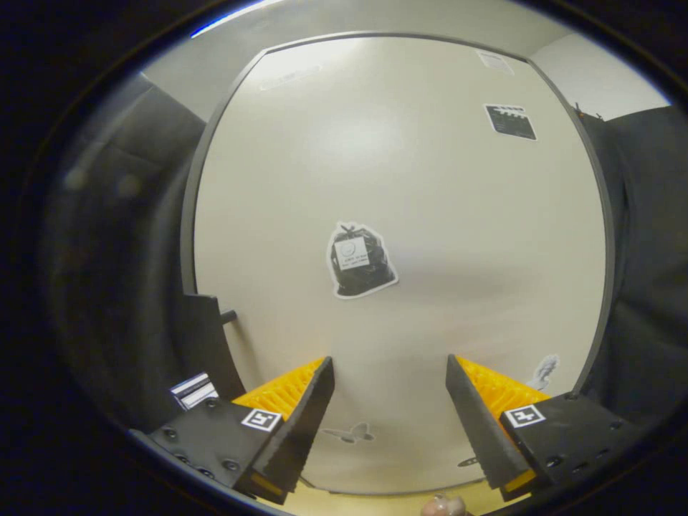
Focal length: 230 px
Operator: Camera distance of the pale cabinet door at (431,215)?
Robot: About 0.131 metres
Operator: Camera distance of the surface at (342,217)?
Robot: About 0.141 metres
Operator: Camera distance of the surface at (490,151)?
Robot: About 0.122 metres
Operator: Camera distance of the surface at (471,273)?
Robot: About 0.125 metres
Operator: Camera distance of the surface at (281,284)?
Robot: About 0.150 metres
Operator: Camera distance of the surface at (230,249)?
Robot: About 0.160 metres
